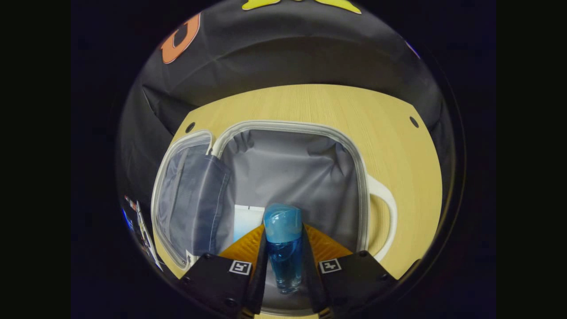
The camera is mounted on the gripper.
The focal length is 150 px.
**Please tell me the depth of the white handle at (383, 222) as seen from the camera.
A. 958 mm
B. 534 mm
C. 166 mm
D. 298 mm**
C. 166 mm

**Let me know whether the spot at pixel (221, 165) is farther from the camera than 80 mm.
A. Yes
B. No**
A. Yes

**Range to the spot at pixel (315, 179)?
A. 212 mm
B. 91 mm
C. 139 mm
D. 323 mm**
A. 212 mm

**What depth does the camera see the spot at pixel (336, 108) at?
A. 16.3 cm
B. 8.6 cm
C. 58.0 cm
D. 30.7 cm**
D. 30.7 cm

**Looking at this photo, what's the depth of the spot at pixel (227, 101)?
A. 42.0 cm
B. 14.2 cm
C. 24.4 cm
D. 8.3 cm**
A. 42.0 cm

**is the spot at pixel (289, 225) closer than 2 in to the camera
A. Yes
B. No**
B. No

